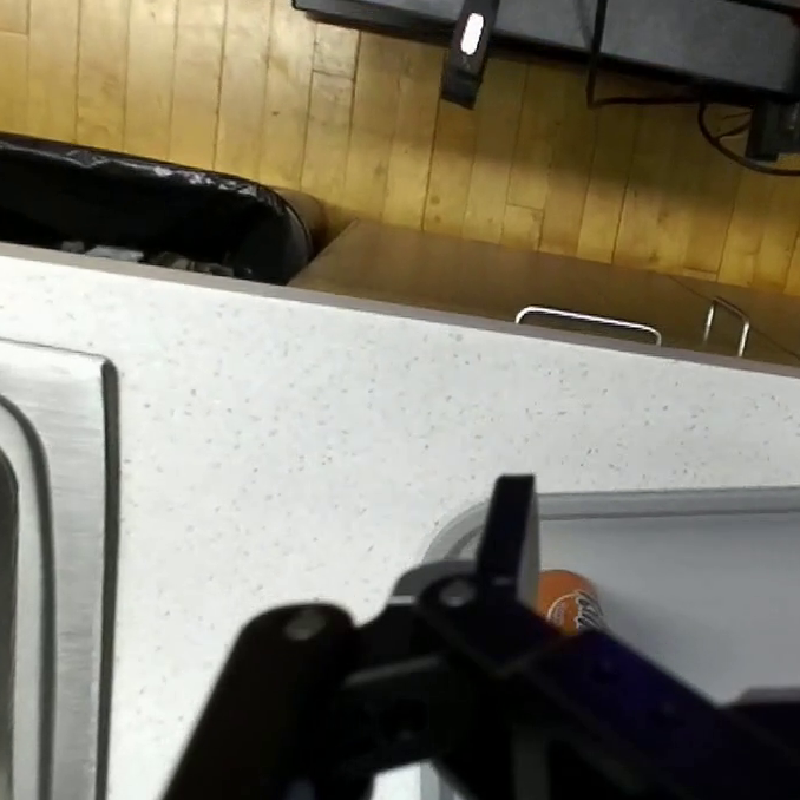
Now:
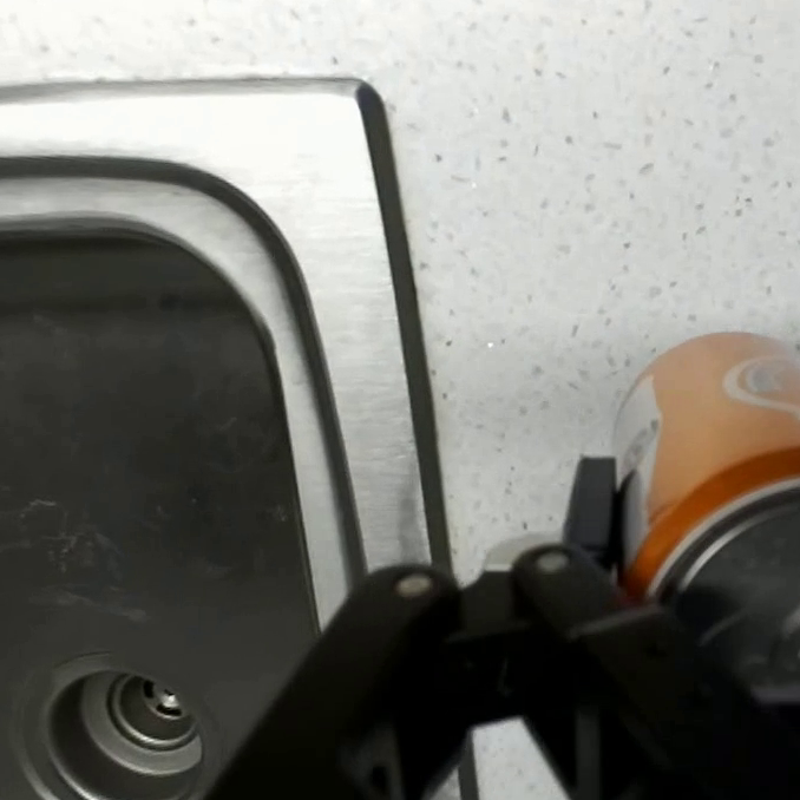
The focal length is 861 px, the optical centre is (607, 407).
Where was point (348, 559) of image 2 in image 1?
[44, 620]
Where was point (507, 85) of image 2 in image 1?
[197, 376]
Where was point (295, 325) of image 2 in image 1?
[34, 479]
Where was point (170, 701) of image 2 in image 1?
out of view
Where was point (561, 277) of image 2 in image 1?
[213, 480]
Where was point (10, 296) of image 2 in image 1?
out of view
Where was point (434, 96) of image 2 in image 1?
[150, 373]
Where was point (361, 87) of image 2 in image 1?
[106, 362]
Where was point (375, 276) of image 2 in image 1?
[94, 463]
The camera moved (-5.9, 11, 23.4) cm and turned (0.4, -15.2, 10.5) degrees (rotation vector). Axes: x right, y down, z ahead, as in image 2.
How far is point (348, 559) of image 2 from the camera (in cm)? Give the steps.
In image 1: (44, 620)
Lens distortion: small
Corrected for the turn = (44, 620) rotated by (-0.4, 15.2, -10.5) degrees = (367, 670)
Disparity in y = 670 - 559 = 111 px
Pixels from centre = 670 - 407 = 263 px
Depth = (focal length × move down - pixels from centre × move ahead) / disparity = (861 × 11 - 263 × 23.4) / 111 = (9471 - 6154.2) / 111 = 3316.8 / 111 = 29.9 cm
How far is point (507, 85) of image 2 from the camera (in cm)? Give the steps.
In image 1: (197, 376)
Lens distortion: small
Corrected for the turn = (197, 376) rotated by (-0.4, 15.2, -10.5) degrees = (452, 434)
Disparity in y = 434 - 85 = 349 px
Pixels from centre = 434 - 407 = 27 px
Depth = (focal length × move down - pixels from centre × move ahead) / disparity = (861 × 11 - 27 × 23.4) / 349 = (9471 - 631.8) / 349 = 8839.2 / 349 = 25.3 cm
